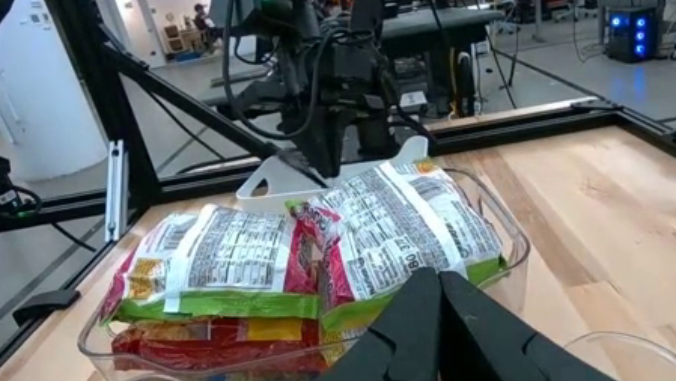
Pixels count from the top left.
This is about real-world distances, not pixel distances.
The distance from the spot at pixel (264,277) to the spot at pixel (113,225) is 50.3 cm.
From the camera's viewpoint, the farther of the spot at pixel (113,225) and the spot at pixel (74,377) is the spot at pixel (113,225).
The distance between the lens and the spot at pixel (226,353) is 28.1 cm.
